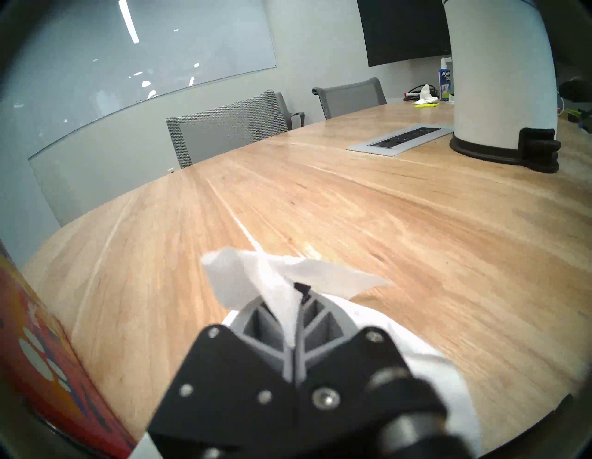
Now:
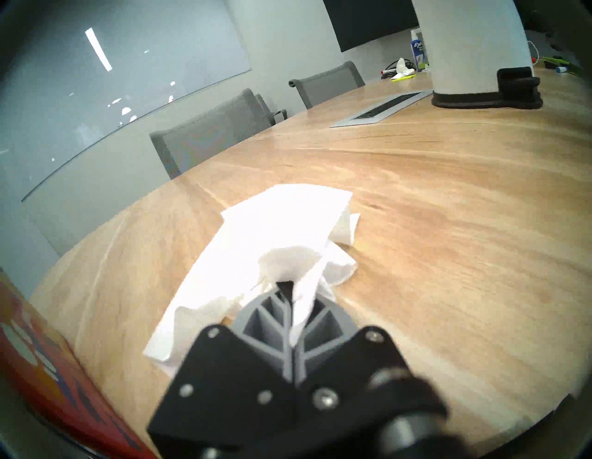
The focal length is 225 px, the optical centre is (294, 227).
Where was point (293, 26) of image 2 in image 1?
[326, 32]
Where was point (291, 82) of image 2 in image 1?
[314, 90]
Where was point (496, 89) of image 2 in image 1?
[516, 147]
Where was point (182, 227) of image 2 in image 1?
[189, 229]
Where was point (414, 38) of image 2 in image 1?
[443, 67]
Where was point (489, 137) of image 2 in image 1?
[499, 200]
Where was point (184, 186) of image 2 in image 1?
[194, 181]
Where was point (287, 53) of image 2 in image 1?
[315, 56]
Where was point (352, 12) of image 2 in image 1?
[386, 29]
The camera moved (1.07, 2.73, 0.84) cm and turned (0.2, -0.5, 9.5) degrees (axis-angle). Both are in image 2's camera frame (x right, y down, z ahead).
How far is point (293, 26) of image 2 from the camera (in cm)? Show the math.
Match in image 1: (326, 32)
Lens distortion: too large to triangulate
Depth ≈ 152.8 cm
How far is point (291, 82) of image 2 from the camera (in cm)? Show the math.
Match in image 1: (314, 90)
Lens distortion: too large to triangulate
Depth ≈ 98.6 cm
